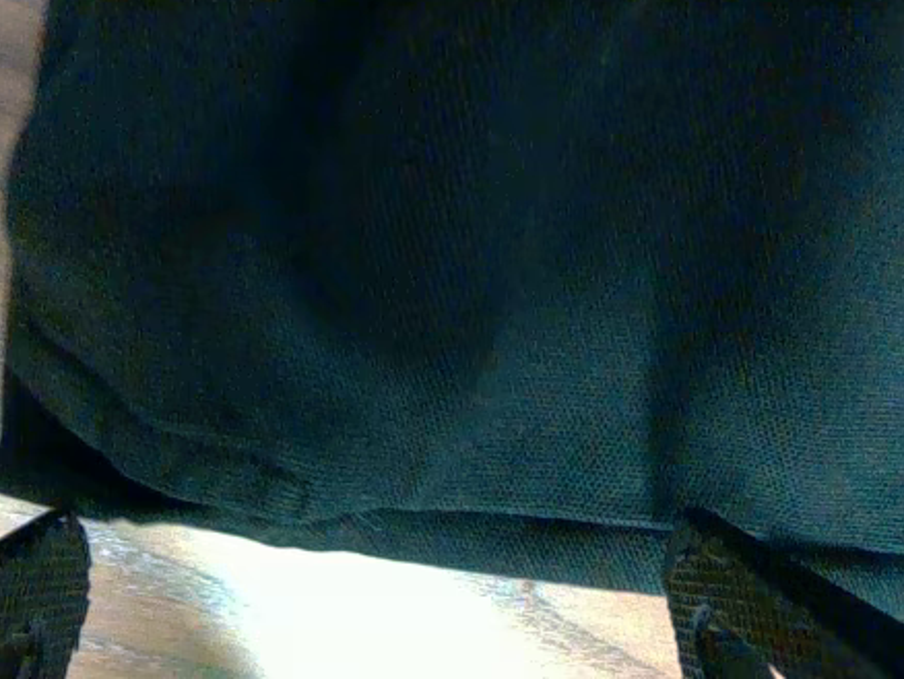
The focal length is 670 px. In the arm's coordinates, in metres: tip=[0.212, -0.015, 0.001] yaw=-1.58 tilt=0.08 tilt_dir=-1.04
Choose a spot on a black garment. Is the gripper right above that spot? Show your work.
Black garment: pixel (512, 221)
Going straight down, the gripper lands at: (355, 517)
Gap right in the image ≈ 0.021 m
Gap up in the image ≈ 0.044 m
Image right, in the arm's axes = (cos(yaw), sin(yaw)) = (cos(-1.58), sin(-1.58)) = (-0.009, -1.000)
Image up, in the arm's axes = (-sin(yaw), cos(yaw)) = (1.000, -0.009)
Move = gap right * image right + gap up * image up = 0.021 * (-0.009, -1.000) + 0.044 * (1.000, -0.009) = (0.044, -0.021) m
Goal = tip + move = (0.212, -0.015) + (0.044, -0.021) = (0.256, -0.036) m
Length of the move = sqrt(0.044^2 + (-0.021)^2) = 0.049 m
Lined up (within 0.02 m)? 0.049 >= 0.02, so no
